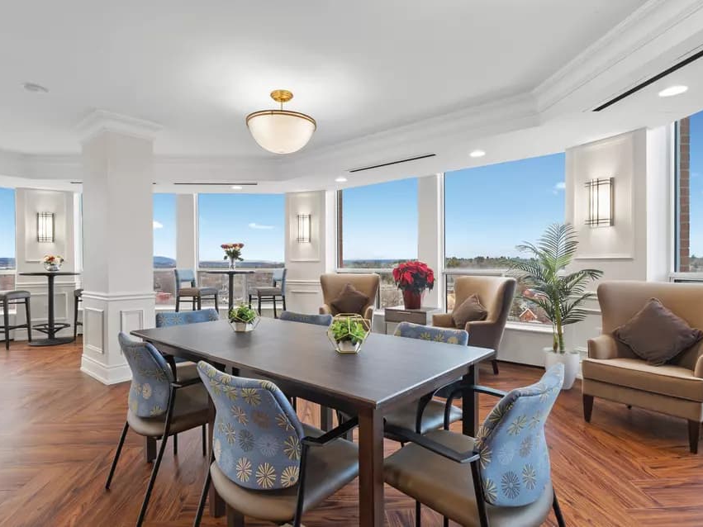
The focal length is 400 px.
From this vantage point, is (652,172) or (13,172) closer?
(652,172)

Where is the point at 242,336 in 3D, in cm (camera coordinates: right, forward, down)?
(-64, 232, 43)

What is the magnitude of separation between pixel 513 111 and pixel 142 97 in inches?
130

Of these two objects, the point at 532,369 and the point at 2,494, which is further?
the point at 532,369

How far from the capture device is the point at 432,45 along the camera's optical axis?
2730mm

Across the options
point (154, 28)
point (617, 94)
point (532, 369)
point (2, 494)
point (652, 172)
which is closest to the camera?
point (2, 494)

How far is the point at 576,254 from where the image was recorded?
4.20 m

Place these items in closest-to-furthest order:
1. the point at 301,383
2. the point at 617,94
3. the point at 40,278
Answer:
the point at 301,383 → the point at 617,94 → the point at 40,278

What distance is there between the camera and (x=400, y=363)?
173cm

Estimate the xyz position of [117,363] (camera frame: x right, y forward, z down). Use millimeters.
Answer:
(-2371, 3978, 1009)

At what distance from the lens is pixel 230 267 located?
661cm

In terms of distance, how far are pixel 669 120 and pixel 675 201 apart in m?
0.77

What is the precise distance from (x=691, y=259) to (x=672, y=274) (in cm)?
19

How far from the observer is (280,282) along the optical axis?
6.62 m

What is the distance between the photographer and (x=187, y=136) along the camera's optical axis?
4632 millimetres

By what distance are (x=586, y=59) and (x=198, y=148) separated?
4.29 meters

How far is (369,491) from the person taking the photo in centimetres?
128

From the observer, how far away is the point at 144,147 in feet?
13.6

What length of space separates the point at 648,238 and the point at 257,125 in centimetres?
354

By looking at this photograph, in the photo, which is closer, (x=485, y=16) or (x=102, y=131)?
(x=485, y=16)

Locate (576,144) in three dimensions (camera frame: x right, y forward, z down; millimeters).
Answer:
(2278, 4124, -1212)

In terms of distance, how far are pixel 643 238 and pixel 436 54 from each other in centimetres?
254

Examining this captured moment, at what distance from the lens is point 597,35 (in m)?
2.67
